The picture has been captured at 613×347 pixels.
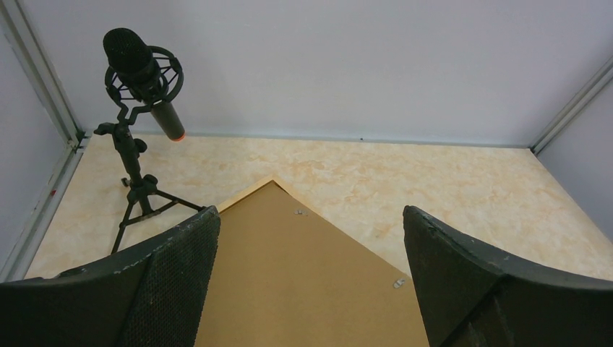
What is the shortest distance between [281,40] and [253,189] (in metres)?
0.285

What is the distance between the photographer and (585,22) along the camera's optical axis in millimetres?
649

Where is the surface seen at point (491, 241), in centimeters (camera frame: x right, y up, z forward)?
(36.2, -13.8, 62.6)

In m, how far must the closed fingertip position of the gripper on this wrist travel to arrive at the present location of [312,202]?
0.464

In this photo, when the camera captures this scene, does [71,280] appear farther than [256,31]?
No

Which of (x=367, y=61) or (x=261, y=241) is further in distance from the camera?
(x=367, y=61)

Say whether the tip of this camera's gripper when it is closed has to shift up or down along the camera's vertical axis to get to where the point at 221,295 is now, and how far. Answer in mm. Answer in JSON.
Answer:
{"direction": "down", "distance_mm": 159}

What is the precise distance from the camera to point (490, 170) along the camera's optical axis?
78.7 cm

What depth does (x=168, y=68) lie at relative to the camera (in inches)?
16.73

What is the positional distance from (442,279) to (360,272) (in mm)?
438

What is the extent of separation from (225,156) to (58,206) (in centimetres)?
29.4

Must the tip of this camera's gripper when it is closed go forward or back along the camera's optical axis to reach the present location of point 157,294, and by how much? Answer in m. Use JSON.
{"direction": "back", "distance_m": 0.063}

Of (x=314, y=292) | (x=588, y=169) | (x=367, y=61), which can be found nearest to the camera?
(x=314, y=292)

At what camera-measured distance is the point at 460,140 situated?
85.9cm

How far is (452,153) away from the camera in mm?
804

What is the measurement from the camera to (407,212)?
0.470 ft

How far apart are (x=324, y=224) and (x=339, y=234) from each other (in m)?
0.033

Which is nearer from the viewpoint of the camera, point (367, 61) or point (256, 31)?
point (256, 31)

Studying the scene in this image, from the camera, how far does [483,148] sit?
0.848m

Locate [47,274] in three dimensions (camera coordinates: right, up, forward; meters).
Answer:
(-0.378, -0.144, 0.441)

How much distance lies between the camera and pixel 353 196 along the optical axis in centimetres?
64.1

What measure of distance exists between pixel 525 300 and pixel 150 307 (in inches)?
3.57

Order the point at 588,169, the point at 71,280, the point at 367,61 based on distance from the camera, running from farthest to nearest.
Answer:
the point at 588,169 → the point at 367,61 → the point at 71,280

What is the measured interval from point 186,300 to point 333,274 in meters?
0.427

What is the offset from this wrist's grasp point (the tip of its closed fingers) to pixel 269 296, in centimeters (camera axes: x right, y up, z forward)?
(-6.4, -16.4, 31.6)

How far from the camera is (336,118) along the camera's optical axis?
0.742 m

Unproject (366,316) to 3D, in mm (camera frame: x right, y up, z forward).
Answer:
(84, -219, 475)
